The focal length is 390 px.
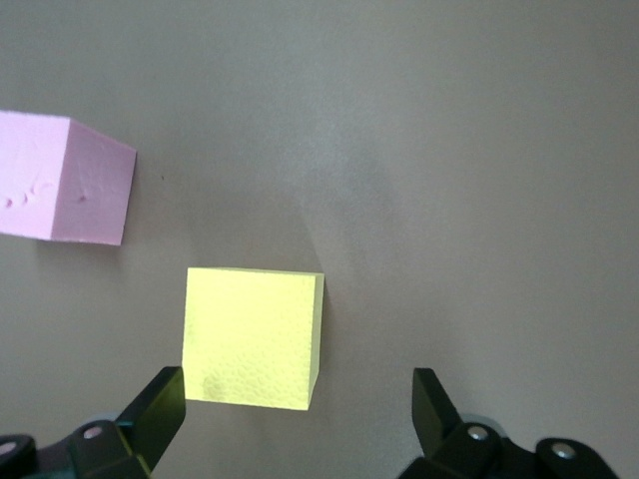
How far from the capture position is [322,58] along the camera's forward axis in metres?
0.24

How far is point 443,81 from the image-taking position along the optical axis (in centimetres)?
23.9

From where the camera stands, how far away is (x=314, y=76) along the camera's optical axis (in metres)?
0.24

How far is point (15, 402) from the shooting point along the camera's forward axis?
24.8 centimetres

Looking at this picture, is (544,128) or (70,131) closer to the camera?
(70,131)

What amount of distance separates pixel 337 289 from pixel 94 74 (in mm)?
215

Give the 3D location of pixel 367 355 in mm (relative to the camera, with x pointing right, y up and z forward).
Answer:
(27, -68, 233)

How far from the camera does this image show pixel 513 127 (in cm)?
23.4

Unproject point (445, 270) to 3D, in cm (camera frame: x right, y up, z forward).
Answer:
(7.4, -1.6, 23.3)

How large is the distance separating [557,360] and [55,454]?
24.3 centimetres

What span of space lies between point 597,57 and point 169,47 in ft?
0.88

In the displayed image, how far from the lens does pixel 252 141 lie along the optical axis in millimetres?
245

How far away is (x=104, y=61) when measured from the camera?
0.26 metres

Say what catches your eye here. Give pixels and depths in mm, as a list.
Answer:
- loose yellow foam cube [253, 336]: 178 mm

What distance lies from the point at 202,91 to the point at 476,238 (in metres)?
0.20

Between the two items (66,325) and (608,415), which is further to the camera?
(66,325)

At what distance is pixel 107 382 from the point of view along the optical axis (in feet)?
0.80

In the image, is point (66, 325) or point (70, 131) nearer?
point (70, 131)
